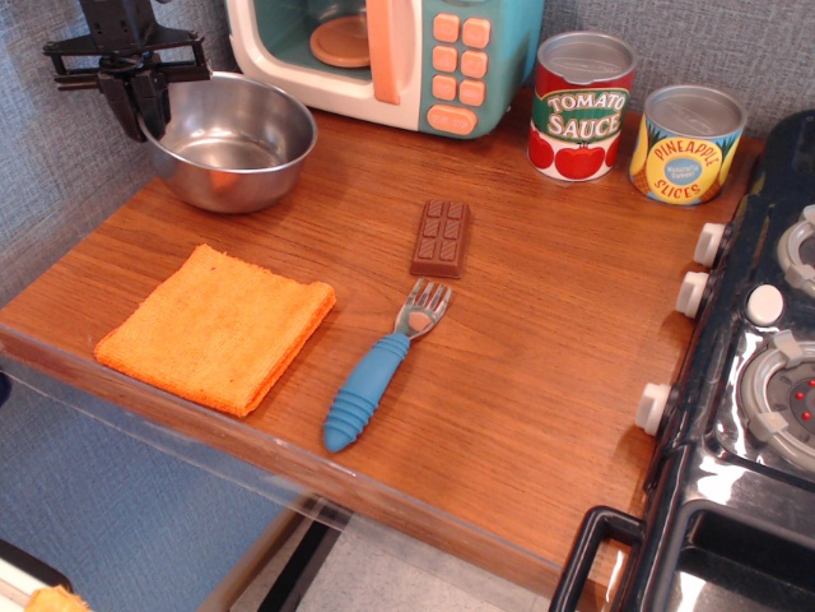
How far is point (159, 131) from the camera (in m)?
0.520
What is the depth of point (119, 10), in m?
0.465
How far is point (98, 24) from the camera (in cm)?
47.1
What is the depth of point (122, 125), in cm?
51.6
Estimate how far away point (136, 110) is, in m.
0.523
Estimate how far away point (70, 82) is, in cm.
50.3
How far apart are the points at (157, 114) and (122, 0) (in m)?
0.074
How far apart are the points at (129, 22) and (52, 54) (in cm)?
5.9
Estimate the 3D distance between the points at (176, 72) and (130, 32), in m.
0.036
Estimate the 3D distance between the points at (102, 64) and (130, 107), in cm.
3.1
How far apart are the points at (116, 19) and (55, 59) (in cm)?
5.7
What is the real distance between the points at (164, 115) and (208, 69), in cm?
4.3
